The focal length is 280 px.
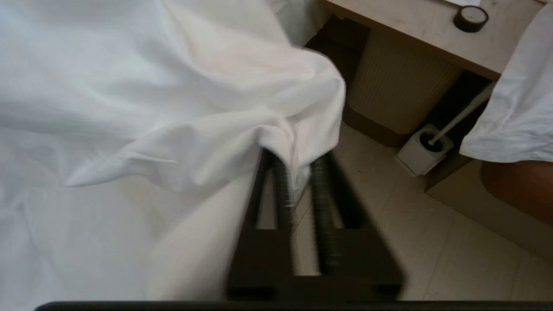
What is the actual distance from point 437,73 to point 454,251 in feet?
1.871

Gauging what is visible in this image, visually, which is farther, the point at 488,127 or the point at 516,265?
the point at 516,265

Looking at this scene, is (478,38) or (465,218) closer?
(478,38)

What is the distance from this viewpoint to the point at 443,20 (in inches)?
22.79

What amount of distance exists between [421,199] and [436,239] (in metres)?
0.133

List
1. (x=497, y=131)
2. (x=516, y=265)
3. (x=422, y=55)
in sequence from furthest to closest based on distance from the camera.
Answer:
(x=516, y=265), (x=422, y=55), (x=497, y=131)

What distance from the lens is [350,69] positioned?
1.131m

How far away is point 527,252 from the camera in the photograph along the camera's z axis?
90.2 centimetres

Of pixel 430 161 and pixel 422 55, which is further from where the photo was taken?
pixel 430 161

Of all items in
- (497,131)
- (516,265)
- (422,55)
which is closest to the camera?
(497,131)

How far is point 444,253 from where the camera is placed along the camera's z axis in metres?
0.880

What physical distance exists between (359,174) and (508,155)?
1.513ft

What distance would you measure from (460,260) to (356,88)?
64.2 cm

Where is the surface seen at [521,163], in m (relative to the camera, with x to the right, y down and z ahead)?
(0.496, 0.014, 0.561)

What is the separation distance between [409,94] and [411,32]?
28.7 cm

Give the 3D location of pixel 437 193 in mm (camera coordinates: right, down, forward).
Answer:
(530, 120, 918)

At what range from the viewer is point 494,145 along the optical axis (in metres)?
0.524

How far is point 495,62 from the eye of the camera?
21.04 inches

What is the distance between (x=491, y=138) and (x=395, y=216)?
1.510 feet

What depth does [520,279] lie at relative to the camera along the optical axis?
2.855 ft

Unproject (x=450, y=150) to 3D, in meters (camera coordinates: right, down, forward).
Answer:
(0.590, -0.024, 0.946)

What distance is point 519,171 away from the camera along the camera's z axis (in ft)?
1.883

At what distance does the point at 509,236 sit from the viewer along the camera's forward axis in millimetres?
890
